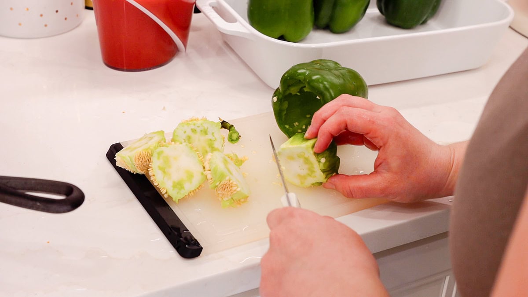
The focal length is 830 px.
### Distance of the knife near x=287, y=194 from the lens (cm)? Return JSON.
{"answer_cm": 81.8}

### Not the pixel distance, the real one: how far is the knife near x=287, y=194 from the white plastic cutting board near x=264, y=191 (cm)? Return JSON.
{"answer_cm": 9.8}

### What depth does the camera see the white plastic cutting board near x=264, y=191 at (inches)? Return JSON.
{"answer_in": 36.0}

